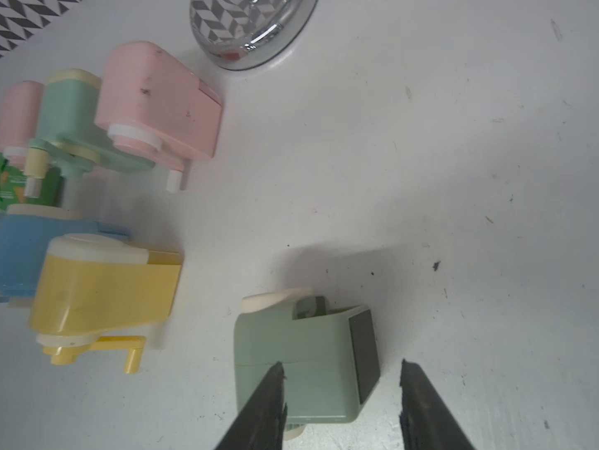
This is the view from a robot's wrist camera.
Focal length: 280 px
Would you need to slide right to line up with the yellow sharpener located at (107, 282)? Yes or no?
no
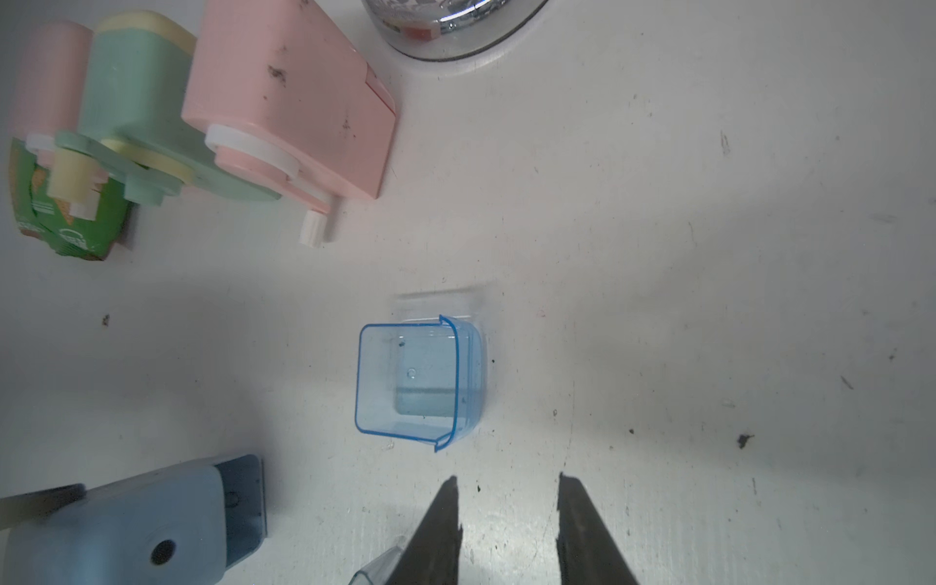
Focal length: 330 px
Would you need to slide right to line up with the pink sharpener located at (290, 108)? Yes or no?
no
